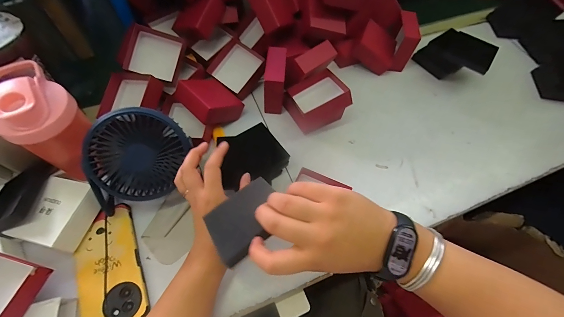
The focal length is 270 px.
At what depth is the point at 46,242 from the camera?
1.125 feet

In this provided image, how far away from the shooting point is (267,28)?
0.523 metres

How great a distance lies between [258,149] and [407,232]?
26.6 cm

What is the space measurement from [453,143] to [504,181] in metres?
0.104

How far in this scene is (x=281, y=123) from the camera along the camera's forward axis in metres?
0.516

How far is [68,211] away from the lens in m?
0.362

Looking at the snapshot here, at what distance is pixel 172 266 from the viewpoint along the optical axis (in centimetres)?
38.1

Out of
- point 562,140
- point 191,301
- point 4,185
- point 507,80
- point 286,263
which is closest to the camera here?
point 286,263

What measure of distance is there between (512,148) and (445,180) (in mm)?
169

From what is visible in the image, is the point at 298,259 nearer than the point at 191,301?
Yes

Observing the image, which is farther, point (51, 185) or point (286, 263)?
point (51, 185)

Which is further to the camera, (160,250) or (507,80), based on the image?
(507,80)

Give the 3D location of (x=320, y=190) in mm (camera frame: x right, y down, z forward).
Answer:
(34, 29, 239)

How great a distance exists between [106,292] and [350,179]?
1.297ft

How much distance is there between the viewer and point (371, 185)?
465 mm

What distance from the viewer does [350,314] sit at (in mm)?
471

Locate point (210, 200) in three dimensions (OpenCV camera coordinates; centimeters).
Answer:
(-8.6, 5.1, 32.1)

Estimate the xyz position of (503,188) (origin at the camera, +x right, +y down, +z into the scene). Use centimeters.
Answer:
(39.3, 5.3, 47.4)

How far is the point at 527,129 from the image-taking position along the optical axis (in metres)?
0.533

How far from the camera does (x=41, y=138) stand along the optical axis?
326 mm

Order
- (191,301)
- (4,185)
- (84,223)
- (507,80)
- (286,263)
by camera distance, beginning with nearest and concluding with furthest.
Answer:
1. (286,263)
2. (191,301)
3. (84,223)
4. (4,185)
5. (507,80)

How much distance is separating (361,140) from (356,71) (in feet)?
0.611

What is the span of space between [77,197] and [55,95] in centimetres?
13.9
